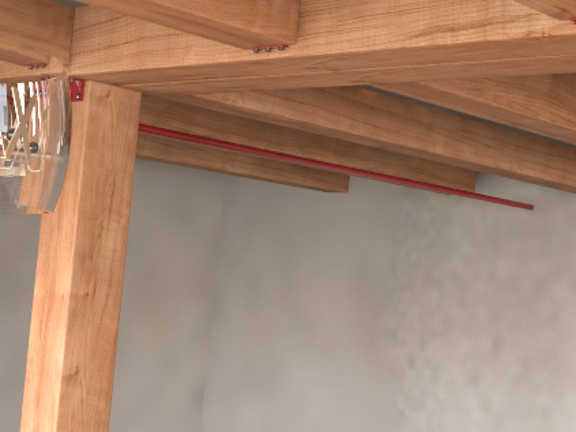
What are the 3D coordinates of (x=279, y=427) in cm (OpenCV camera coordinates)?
(-8, 201, 1147)

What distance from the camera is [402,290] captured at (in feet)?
34.6

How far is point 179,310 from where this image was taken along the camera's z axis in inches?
475

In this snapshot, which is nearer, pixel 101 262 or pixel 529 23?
pixel 529 23

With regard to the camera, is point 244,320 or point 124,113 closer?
point 124,113

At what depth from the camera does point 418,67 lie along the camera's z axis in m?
4.50

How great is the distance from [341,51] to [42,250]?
2.11m

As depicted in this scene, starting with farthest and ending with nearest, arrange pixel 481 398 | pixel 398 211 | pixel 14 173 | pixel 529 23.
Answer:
pixel 398 211, pixel 481 398, pixel 529 23, pixel 14 173

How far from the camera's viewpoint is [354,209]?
36.3 ft

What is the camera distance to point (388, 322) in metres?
10.6

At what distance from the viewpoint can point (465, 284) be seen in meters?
10.1

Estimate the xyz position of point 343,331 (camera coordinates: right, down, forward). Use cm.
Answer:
(51, 106, 1101)

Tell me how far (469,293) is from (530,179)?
75.0 inches

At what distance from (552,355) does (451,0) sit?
581 centimetres

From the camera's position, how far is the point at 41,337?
5771mm

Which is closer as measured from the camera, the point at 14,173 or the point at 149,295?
the point at 14,173

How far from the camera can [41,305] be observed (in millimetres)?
5799

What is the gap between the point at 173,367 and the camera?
12.0m

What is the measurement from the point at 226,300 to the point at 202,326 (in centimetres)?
37

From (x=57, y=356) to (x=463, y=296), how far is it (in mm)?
5070

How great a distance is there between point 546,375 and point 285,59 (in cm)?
547

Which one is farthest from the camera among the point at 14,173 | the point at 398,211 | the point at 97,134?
the point at 398,211

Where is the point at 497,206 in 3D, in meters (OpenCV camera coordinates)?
(1.74, -0.08, 9.90)
